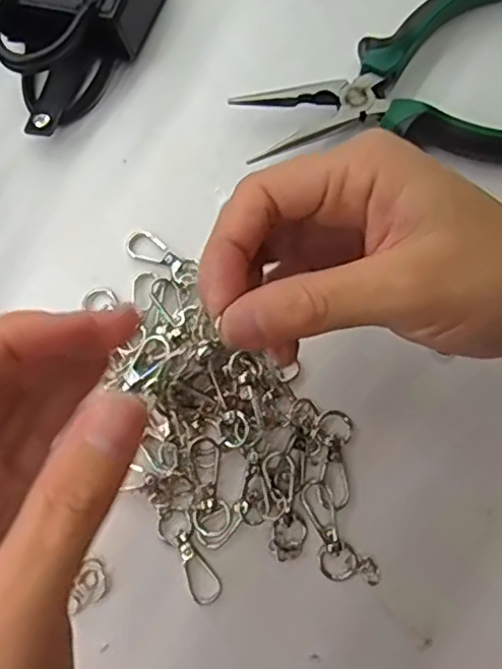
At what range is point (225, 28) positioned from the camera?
12.67 inches

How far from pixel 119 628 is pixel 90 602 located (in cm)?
1.6

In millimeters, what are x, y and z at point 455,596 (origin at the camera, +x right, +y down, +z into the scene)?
(83, 105, 280)

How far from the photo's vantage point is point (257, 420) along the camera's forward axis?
28.2 centimetres

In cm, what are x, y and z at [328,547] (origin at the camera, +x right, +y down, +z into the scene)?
(3.2, 8.7, 27.9)

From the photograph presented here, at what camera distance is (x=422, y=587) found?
0.917 feet

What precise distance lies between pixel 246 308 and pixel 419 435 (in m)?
0.131

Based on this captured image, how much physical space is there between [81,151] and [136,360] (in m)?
0.107

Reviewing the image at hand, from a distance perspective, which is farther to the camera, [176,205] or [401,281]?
[176,205]

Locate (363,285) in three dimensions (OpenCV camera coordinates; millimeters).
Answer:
(32, -14, 191)

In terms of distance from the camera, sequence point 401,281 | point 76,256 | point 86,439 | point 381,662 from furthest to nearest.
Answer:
1. point 76,256
2. point 381,662
3. point 401,281
4. point 86,439

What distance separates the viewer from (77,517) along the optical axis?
0.487 feet

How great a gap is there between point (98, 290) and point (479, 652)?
0.218 metres

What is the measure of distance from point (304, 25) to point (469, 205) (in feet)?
0.553

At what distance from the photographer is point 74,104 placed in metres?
0.309

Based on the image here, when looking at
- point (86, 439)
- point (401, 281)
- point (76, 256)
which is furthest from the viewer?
point (76, 256)

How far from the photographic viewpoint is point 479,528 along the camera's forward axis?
11.27 inches

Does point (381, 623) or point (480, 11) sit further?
point (480, 11)

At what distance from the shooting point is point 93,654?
0.893 ft

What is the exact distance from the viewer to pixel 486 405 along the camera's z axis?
29.0cm

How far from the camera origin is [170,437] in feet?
0.927

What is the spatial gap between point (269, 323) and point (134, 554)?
13.7cm

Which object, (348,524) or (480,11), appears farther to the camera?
(480,11)
